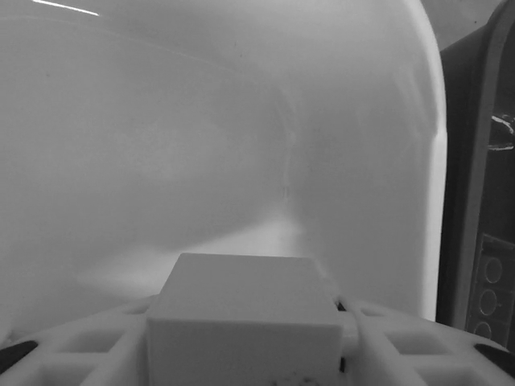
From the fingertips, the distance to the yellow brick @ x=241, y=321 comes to 4 centimetres.
